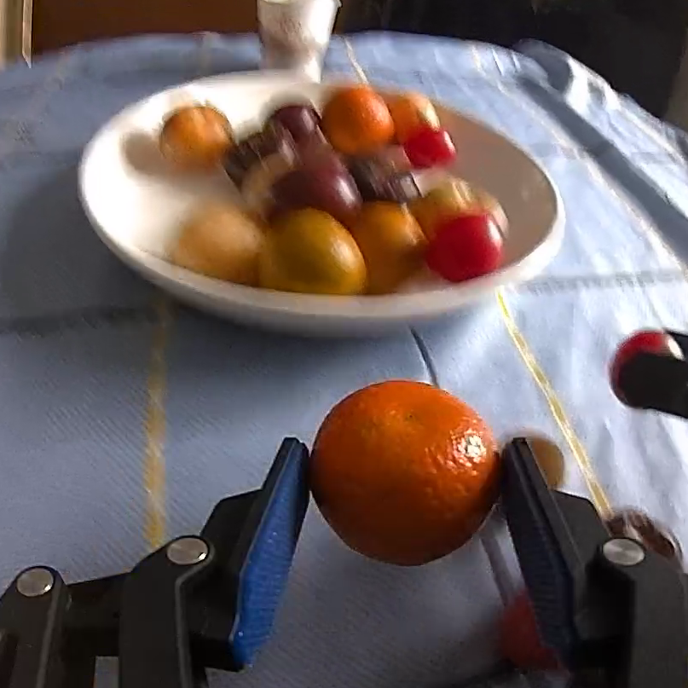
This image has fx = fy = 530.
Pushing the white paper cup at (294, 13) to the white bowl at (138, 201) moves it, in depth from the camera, closer
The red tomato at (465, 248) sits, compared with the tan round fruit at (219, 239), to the right in the photo.
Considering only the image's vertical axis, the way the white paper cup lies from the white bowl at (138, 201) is up.
